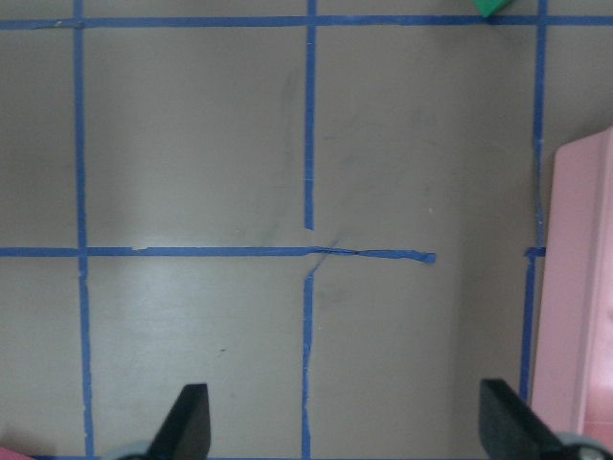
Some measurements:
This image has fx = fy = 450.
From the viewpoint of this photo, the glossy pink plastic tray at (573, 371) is 0.402 m away.
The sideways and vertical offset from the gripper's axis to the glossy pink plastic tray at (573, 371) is 0.226 m to the right and 0.094 m down.
